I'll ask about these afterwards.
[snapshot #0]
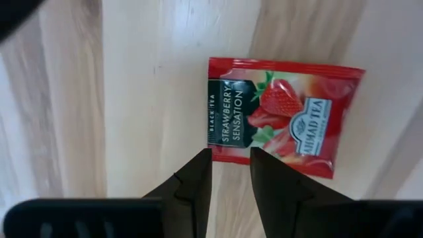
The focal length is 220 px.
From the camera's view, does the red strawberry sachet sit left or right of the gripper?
right
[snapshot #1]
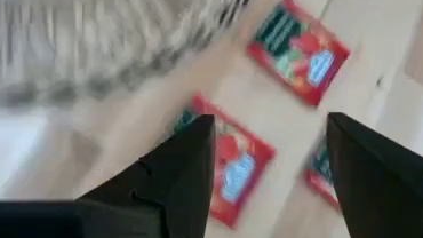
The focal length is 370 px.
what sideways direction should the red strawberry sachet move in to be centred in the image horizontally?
left
